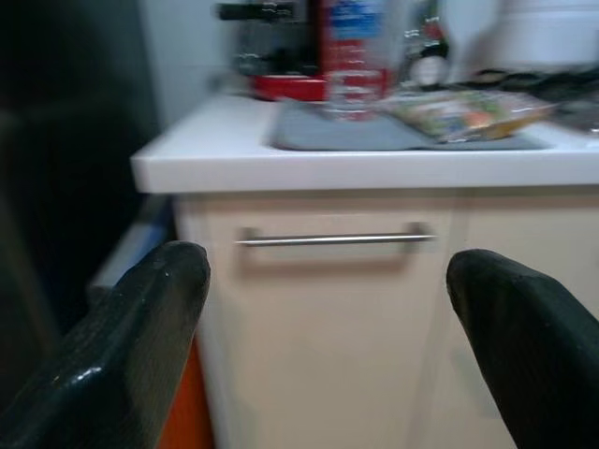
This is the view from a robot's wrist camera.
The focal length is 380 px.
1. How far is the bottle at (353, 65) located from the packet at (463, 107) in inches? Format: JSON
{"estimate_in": 5.3}
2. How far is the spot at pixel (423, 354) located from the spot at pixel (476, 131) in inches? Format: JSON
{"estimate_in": 11.9}
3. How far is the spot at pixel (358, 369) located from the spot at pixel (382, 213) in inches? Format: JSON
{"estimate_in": 9.4}
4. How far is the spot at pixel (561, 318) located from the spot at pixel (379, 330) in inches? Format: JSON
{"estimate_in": 17.5}
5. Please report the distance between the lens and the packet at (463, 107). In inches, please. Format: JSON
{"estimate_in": 16.7}
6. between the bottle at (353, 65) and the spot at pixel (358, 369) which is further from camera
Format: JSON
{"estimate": "spot at pixel (358, 369)"}
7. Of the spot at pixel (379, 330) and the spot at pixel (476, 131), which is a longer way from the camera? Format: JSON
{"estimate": "spot at pixel (379, 330)"}
